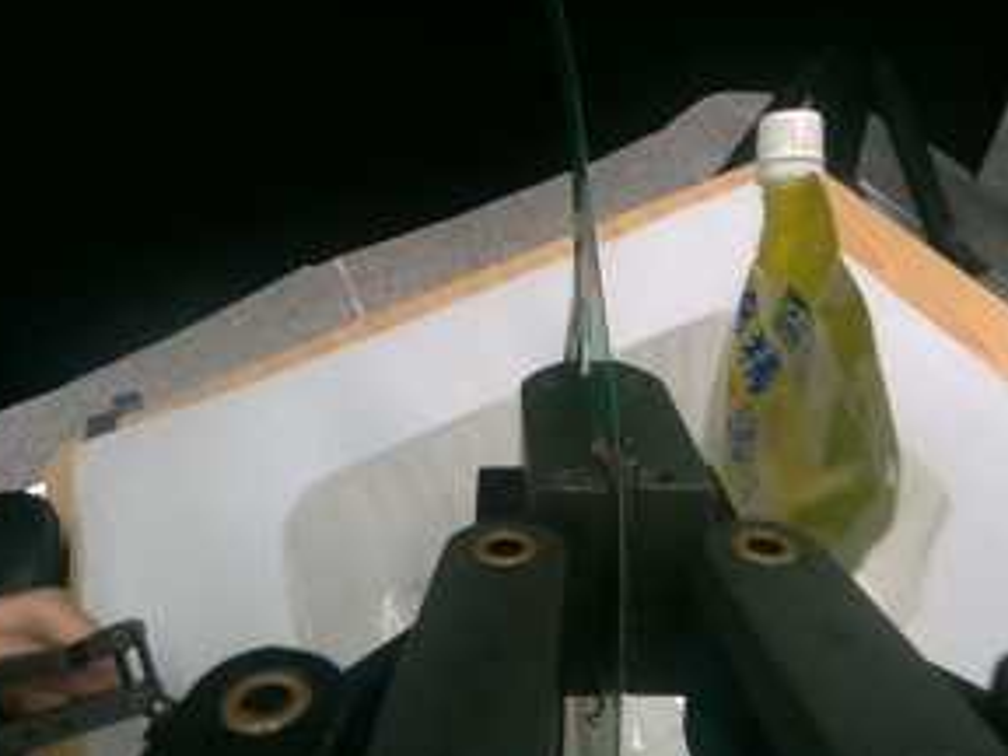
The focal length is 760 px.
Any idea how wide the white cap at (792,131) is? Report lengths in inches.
Close to 0.7 inches.

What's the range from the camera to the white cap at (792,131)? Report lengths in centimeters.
I'd estimate 23.1 centimeters.

